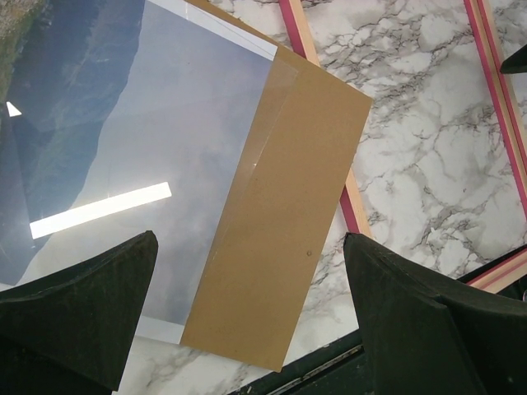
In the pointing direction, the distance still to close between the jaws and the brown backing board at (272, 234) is 4.0 inches.
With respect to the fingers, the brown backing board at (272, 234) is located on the right.
